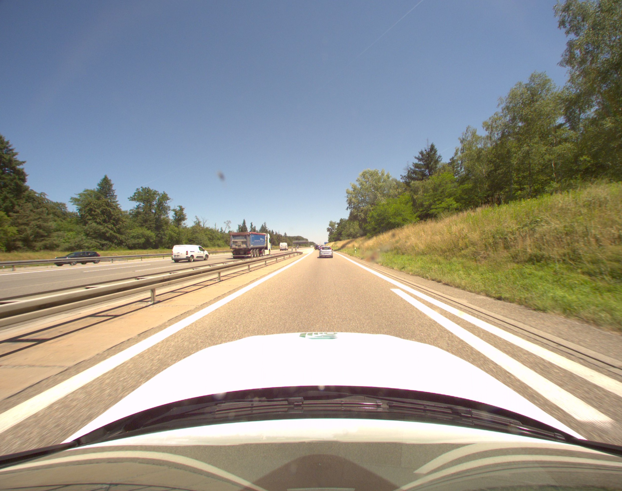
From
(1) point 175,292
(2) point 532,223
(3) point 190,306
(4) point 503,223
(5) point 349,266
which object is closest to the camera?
(3) point 190,306

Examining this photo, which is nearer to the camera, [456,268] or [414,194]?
[456,268]

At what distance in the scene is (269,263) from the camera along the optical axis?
20119mm

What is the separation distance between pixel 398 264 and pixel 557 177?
2171 centimetres

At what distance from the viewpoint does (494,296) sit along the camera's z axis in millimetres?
6194

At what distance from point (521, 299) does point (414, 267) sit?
21.4 ft

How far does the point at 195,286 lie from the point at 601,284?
11575mm

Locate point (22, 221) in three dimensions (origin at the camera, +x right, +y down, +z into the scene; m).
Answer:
(-61.73, -4.80, 49.05)

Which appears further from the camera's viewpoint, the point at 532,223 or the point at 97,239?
the point at 97,239

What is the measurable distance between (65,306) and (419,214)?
35600 millimetres

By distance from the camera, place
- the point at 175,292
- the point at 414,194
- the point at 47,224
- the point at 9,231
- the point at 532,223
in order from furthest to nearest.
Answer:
the point at 47,224 > the point at 9,231 > the point at 414,194 > the point at 532,223 > the point at 175,292

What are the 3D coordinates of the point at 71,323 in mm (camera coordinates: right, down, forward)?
(-4997, 1603, 4770)

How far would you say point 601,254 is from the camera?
5.66 meters

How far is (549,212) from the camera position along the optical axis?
27.8 feet

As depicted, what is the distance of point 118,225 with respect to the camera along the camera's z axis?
73660 millimetres

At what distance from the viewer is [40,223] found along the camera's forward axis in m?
51.9

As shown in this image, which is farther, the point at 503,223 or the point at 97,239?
the point at 97,239

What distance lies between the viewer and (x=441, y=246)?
12.7m

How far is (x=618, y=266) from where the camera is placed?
523 centimetres

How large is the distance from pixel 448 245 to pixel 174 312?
12072 millimetres

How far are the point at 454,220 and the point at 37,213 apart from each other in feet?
264

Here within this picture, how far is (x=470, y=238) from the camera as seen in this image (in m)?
11.2

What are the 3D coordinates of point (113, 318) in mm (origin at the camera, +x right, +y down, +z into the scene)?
(-4338, 1570, 5006)
